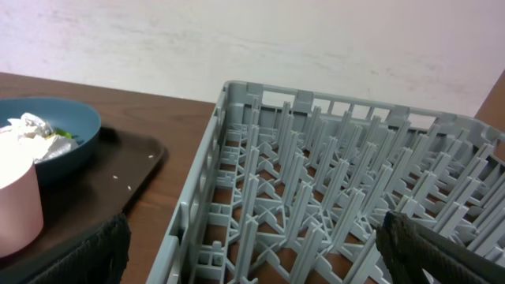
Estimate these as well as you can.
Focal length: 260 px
Which sideways direction should the gripper take to stay clear of the grey rack at (265, 145)?
Options: left | right
-> left
What horizontal direction, left or right, takes the dark blue plate at (71, 115) to the grey rack at (265, 145) in this picture?
Options: right | left
-> right
On the image's horizontal axis, does the grey rack at (265, 145) fall left or right of the pink cup?
Options: right | left
-> right
is the brown tray at (88, 197) within 20 centimetres of the gripper fingertips, measured straight-line?
Options: No | Yes
-> No
